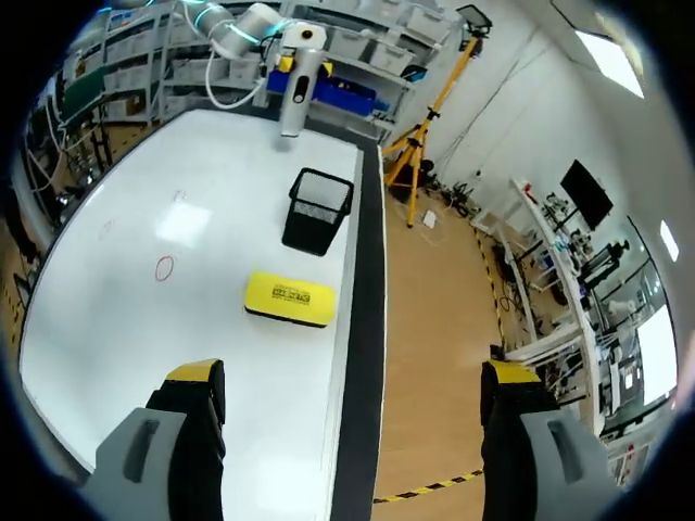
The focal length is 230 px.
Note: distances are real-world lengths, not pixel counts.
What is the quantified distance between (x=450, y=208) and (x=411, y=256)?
1065mm

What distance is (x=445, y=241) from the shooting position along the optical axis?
191.5cm

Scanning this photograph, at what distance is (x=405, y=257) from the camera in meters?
1.614

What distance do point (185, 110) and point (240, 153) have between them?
394 millimetres

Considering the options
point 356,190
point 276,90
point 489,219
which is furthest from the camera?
point 489,219

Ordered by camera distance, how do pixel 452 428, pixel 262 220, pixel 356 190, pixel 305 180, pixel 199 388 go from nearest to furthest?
pixel 199 388
pixel 305 180
pixel 262 220
pixel 356 190
pixel 452 428

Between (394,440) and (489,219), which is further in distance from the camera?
(489,219)

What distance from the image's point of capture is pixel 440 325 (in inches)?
54.85

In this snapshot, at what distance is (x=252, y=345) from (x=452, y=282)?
5.480ft

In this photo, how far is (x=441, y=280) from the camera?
1.621 meters

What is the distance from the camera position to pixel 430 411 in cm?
103.2

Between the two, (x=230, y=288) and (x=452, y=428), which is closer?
(x=230, y=288)

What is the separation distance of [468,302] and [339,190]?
163.3 centimetres

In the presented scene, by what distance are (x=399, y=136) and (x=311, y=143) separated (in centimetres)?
194.7

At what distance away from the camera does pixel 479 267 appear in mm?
1911

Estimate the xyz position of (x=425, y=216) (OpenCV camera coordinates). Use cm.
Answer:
(64.5, -44.1, 195.5)

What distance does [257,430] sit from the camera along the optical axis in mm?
187

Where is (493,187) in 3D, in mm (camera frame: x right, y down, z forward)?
(1843, -1031, 2475)

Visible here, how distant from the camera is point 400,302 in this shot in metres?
1.382

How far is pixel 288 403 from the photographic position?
0.218 metres

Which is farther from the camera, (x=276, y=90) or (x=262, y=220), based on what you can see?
(x=276, y=90)

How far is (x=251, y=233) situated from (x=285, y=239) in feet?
0.179

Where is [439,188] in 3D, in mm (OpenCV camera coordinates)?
(988, -888, 2397)
